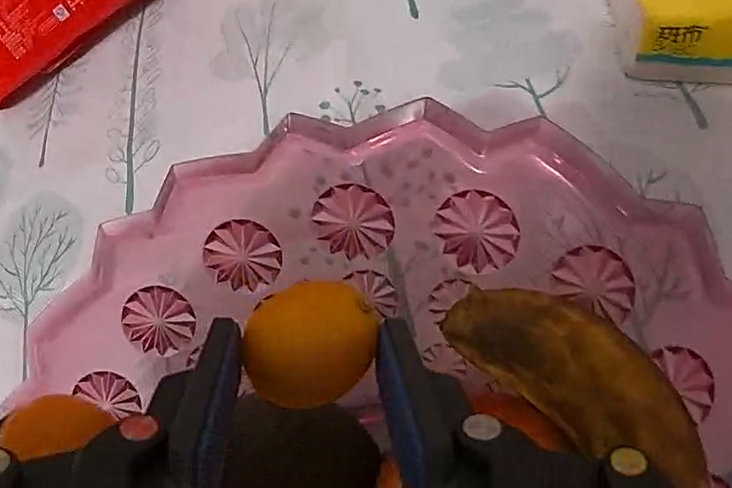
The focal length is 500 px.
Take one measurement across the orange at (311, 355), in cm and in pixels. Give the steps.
Physical span ~ 3.0 cm
Edge pixels: (311, 281), (311, 407)
Apparent span = 407 - 281 = 126 px
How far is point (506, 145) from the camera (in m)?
0.14
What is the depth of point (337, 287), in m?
0.12
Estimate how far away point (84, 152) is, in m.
0.31
